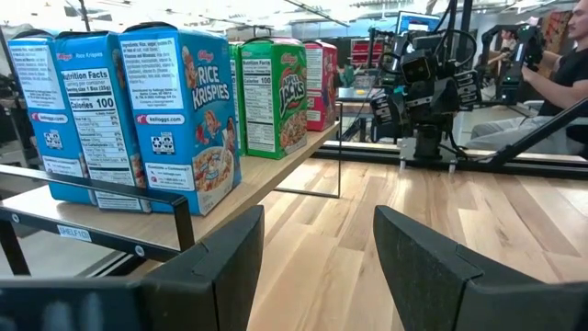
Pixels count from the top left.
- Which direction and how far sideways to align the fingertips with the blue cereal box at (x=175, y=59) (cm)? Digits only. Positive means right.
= -8.0
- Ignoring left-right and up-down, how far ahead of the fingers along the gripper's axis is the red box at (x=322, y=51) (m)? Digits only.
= 0.342
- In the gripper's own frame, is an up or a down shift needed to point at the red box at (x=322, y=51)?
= up
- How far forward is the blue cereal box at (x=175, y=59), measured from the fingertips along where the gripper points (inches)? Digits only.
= 3.4
